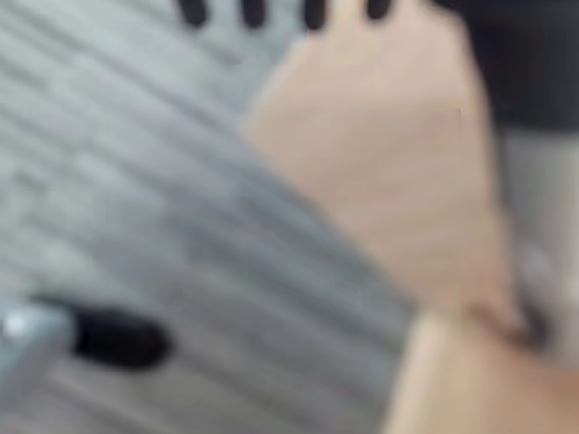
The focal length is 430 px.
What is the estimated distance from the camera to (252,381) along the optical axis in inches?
21.53

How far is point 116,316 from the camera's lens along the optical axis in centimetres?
52.3

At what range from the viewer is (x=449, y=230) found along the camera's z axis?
0.413m

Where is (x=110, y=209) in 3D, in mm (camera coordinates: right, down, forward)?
(-229, -10, 553)

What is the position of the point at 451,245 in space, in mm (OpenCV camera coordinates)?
(162, 28, 428)

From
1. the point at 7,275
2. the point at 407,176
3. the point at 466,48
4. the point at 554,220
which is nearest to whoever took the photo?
the point at 466,48

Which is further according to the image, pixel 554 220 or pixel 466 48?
pixel 554 220

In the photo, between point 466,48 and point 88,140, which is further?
point 88,140

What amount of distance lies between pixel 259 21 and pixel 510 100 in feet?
0.324

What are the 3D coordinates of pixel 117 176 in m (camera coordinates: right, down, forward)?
(-0.226, -0.054, 0.566)

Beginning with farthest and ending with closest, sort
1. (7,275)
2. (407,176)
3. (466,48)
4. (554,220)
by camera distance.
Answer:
(7,275) > (407,176) > (554,220) > (466,48)

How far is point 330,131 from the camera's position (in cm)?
43.1

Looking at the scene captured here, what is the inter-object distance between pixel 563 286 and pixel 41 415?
548 millimetres

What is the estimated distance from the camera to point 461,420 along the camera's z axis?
487 millimetres

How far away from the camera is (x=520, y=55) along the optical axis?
90 mm

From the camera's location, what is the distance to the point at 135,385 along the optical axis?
20.35 inches

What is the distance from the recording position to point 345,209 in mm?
521

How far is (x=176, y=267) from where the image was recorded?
55.7 cm

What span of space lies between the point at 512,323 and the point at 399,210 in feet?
0.575

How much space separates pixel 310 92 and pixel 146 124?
0.937 ft

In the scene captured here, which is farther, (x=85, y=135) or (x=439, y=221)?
(x=85, y=135)

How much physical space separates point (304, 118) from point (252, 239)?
208mm

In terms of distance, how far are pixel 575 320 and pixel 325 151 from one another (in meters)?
0.351
